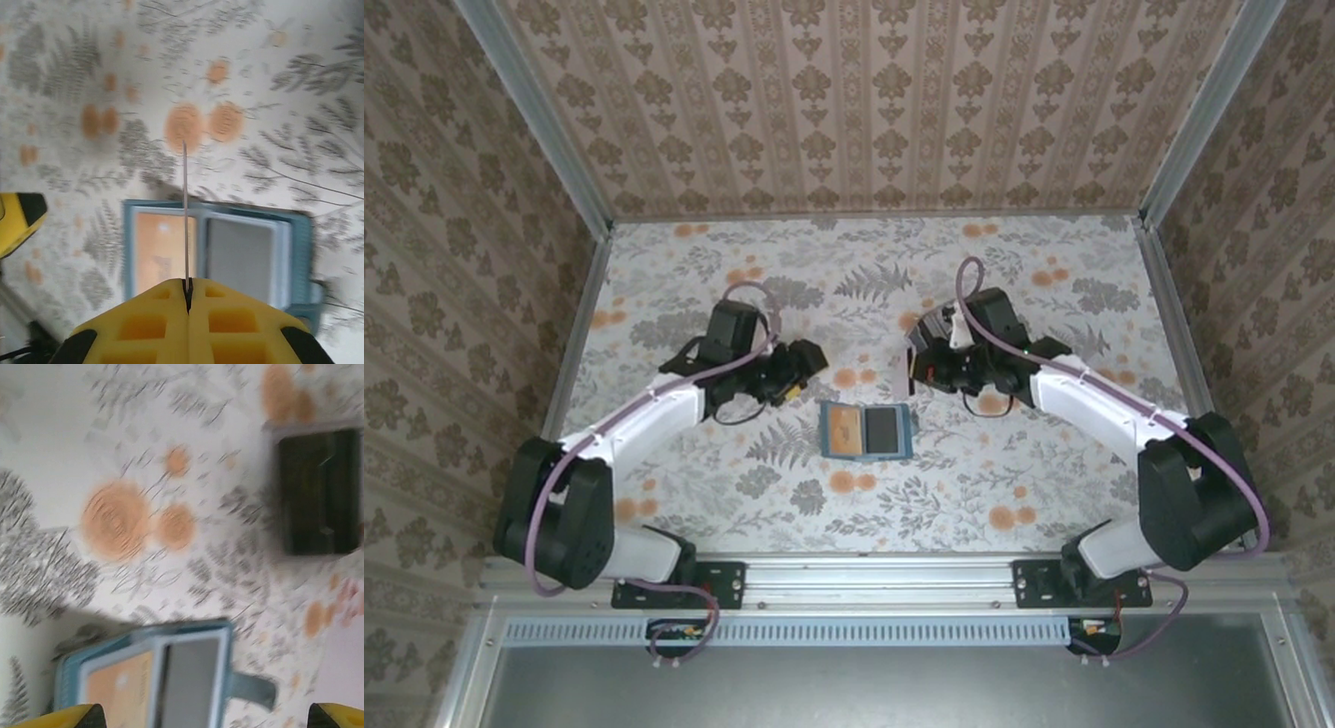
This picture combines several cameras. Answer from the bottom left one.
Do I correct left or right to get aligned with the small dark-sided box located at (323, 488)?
right
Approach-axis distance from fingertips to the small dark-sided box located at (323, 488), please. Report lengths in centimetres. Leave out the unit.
20.4
